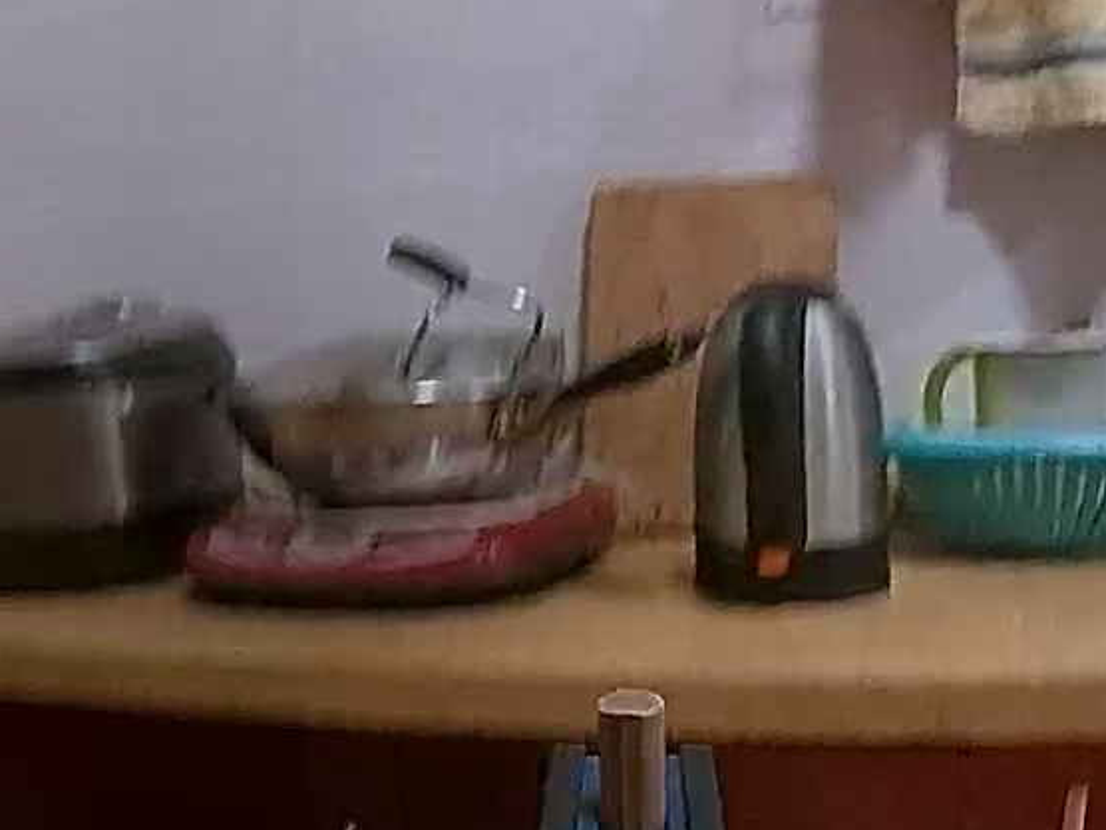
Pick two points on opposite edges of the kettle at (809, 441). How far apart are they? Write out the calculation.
True size ~ 13.4 cm
Endpoints: (695, 441), (882, 441)
Apparent size = 882 - 695 = 187 px
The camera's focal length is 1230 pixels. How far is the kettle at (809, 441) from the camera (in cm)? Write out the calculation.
Depth = focal length * true size / apparent size = 1230 * 13.4 / 187 = 88.1 cm
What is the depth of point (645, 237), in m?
1.222
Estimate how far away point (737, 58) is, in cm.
120.8
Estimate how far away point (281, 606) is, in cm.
90.1
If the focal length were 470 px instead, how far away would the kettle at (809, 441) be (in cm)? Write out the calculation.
Depth = focal length * true size / apparent size = 470 * 13.4 / 187 = 33.7 cm
